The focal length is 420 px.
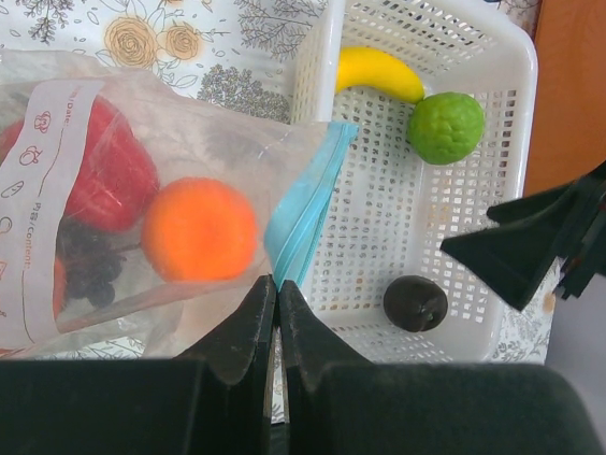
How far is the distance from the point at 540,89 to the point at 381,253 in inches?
12.51

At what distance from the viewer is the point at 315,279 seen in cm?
43.7

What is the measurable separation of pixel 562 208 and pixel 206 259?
0.225 m

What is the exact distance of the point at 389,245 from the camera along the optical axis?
493 millimetres

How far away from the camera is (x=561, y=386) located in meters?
0.034

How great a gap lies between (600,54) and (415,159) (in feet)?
0.829

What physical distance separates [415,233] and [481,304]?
10.9cm

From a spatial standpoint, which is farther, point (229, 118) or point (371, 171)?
point (371, 171)

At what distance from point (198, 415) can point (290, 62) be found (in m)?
0.405

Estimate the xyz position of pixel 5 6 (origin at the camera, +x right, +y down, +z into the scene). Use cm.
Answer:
(-20.0, -14.9, 27.4)

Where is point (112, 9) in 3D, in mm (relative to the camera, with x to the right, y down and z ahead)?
(-144, -164, 310)

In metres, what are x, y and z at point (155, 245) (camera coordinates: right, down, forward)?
(-0.091, 0.011, 0.254)

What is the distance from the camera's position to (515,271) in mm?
310

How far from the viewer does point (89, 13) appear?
0.991 ft

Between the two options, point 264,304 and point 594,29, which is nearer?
point 264,304

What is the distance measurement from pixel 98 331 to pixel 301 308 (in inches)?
10.53

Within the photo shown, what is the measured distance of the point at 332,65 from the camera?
11.81 inches

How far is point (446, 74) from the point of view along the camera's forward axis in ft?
1.577

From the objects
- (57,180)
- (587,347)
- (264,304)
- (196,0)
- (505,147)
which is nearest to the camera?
(264,304)

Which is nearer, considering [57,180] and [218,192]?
[57,180]

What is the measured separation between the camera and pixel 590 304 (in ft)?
2.425

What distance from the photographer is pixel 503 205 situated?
40.3 centimetres

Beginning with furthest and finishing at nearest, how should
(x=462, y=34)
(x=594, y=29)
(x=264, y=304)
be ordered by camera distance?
(x=594, y=29) → (x=462, y=34) → (x=264, y=304)
